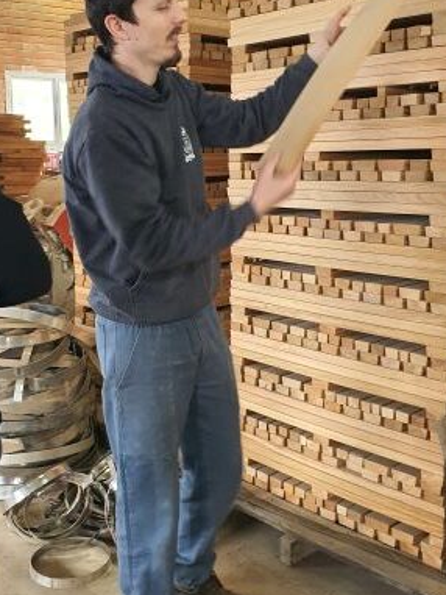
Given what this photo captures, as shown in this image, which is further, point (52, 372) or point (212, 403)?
point (52, 372)

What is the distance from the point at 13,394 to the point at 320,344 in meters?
2.12

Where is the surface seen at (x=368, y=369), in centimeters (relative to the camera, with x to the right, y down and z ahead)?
(64, 31, 332)

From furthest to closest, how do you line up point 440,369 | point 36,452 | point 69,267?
point 69,267 → point 36,452 → point 440,369

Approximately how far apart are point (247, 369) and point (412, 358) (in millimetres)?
992

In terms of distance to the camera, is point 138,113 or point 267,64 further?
point 267,64

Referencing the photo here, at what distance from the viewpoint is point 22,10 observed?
1309 cm

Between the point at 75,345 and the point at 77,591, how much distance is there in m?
2.03

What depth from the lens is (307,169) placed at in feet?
11.2

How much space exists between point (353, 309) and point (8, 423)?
243 centimetres

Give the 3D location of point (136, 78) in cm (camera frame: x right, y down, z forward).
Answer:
(-31, -78, 264)

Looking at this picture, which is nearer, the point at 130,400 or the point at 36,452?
the point at 130,400

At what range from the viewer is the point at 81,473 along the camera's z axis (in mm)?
4413

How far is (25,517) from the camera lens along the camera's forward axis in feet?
14.1

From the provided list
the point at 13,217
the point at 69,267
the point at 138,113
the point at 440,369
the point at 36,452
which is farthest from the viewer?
the point at 69,267

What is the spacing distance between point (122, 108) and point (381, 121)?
115cm

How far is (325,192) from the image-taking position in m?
3.35

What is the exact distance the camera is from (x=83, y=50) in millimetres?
4691

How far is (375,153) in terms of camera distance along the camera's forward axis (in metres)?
3.48

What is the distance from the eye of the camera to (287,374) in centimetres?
377

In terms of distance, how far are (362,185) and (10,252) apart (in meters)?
1.88

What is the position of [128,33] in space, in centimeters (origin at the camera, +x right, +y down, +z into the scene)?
(-34, -95, 263)

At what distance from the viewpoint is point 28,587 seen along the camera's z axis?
3.62m
